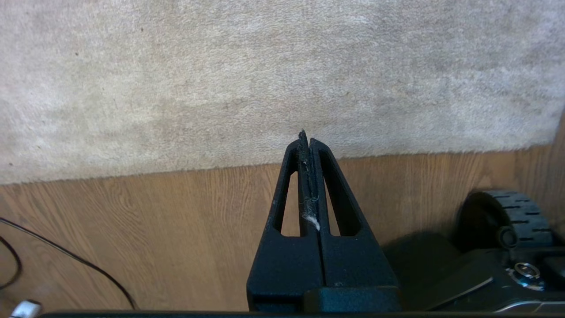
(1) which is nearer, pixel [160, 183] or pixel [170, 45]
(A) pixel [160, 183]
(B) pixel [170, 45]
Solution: (B) pixel [170, 45]
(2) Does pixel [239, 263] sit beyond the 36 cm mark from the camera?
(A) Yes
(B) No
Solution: (A) Yes
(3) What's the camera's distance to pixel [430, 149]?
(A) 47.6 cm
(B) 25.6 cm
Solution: (A) 47.6 cm
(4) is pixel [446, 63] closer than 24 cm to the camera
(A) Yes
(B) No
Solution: (B) No
